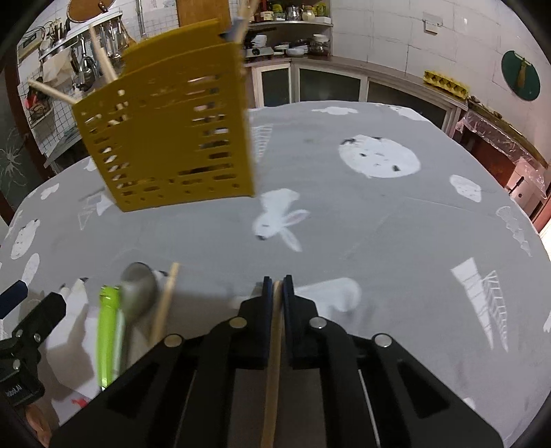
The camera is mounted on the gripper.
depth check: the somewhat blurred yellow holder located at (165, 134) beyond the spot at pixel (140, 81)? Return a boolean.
true
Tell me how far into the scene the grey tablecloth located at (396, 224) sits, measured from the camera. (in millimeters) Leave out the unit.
156
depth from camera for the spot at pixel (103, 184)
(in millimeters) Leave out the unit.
221
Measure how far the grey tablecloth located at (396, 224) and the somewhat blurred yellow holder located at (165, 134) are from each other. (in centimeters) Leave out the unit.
19.7
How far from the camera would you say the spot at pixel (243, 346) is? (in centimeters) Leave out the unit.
6.7
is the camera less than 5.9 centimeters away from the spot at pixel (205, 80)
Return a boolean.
false
